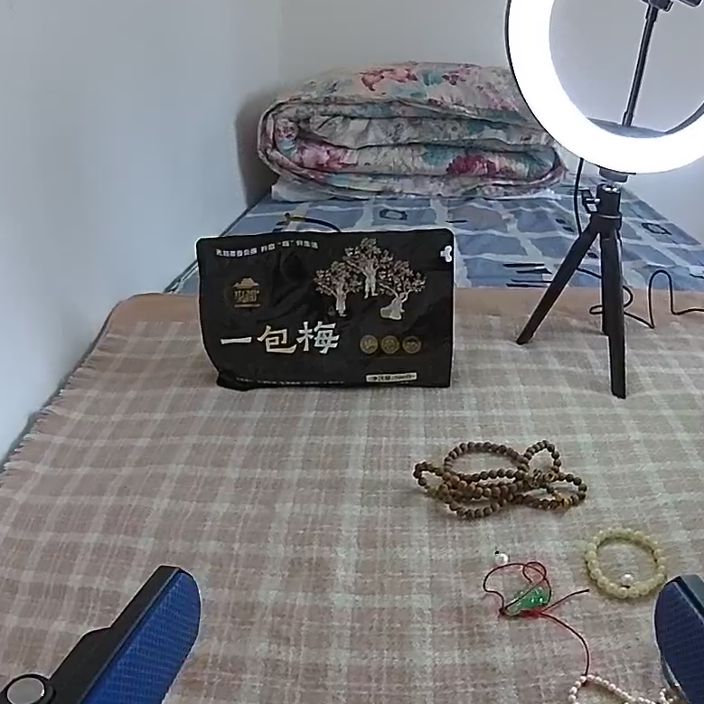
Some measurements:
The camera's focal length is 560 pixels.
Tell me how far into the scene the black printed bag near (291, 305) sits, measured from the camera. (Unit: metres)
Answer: 0.489 metres
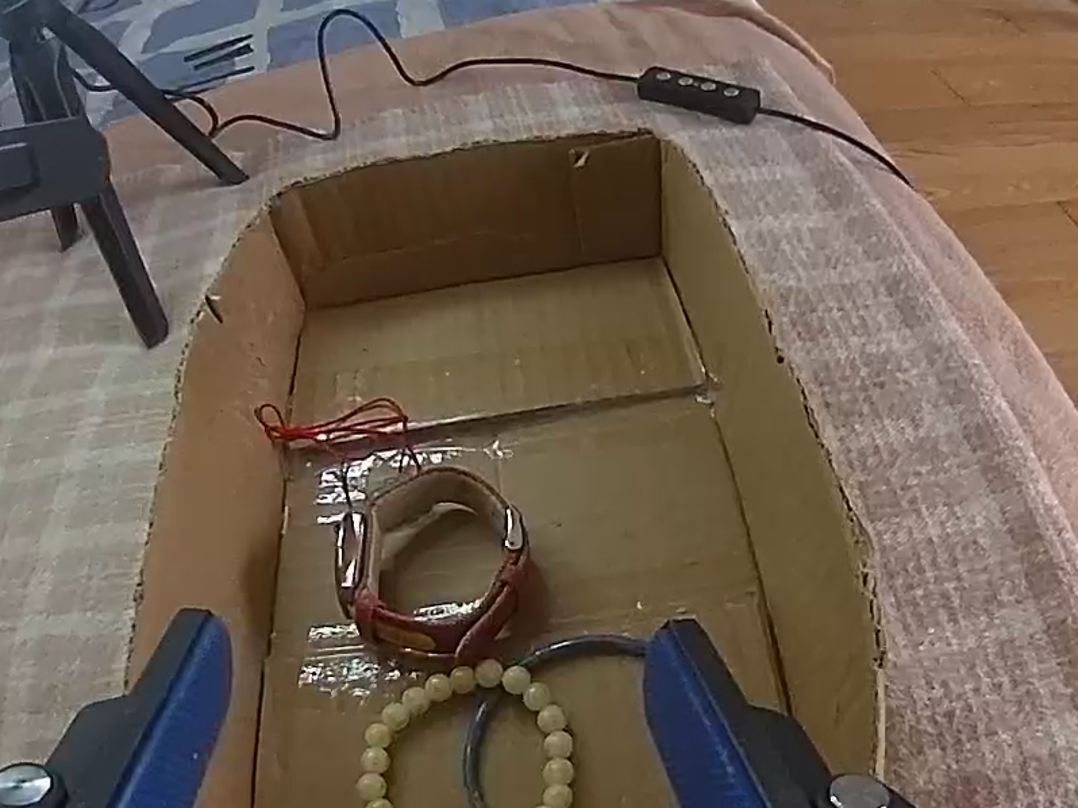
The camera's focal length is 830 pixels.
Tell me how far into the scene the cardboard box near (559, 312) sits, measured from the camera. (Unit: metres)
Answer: 0.321 metres
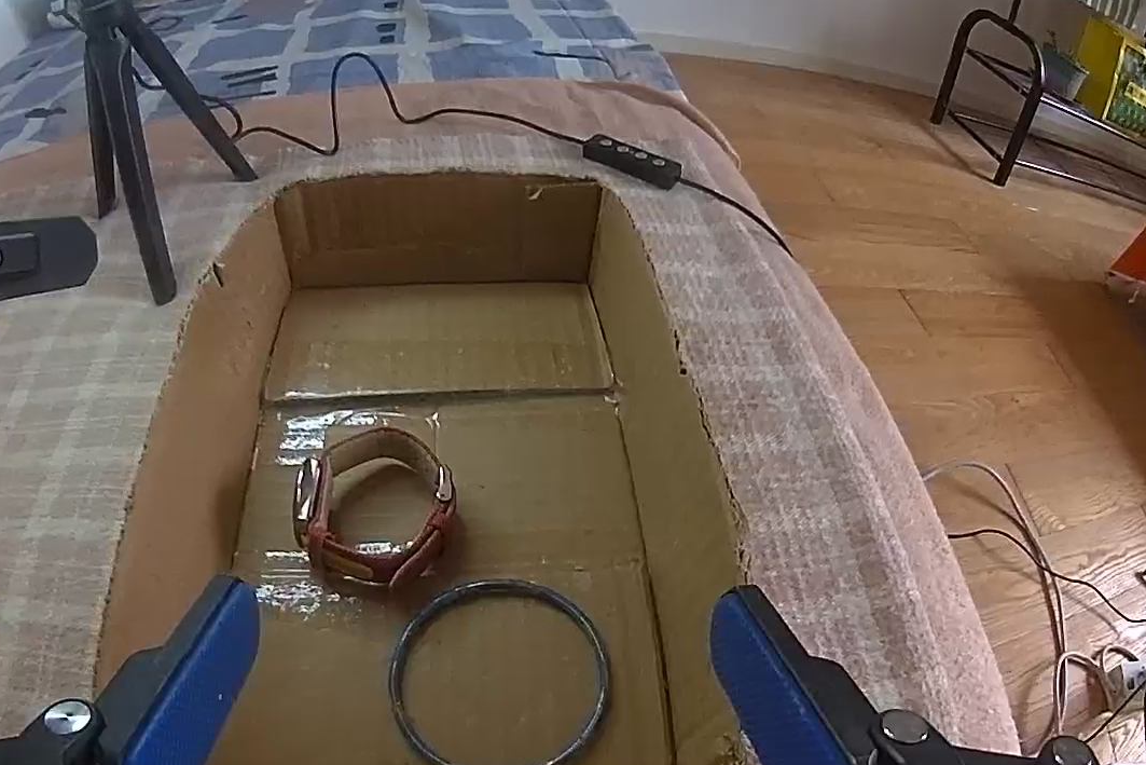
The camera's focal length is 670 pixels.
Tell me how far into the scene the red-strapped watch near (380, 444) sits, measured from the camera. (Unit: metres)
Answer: 0.250 metres
